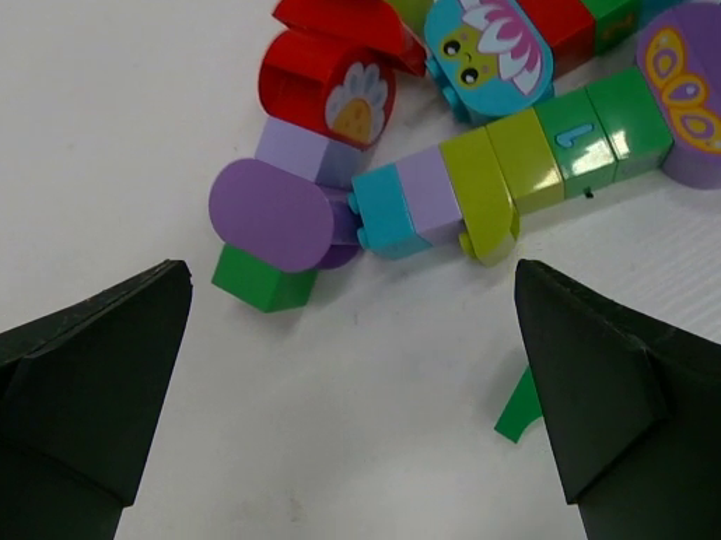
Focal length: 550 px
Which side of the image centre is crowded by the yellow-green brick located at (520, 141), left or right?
right
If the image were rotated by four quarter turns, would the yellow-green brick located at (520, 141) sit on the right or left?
right
